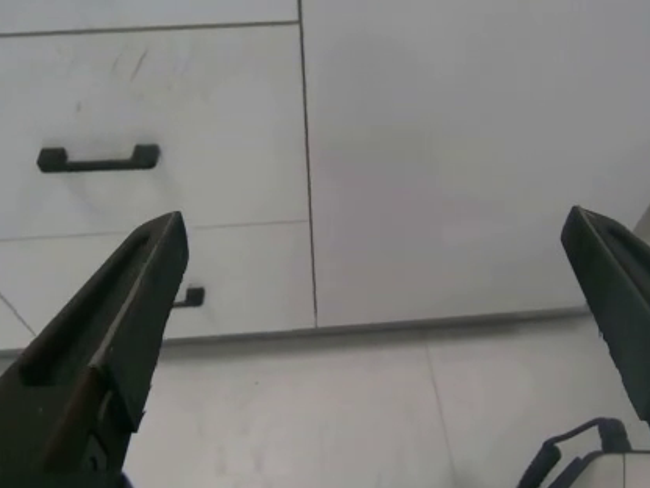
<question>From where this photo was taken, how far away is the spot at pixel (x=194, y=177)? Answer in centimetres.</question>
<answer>49.1 centimeters</answer>
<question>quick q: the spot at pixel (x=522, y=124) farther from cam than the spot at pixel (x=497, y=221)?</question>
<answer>no</answer>
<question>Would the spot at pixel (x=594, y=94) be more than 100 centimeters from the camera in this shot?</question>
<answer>no</answer>
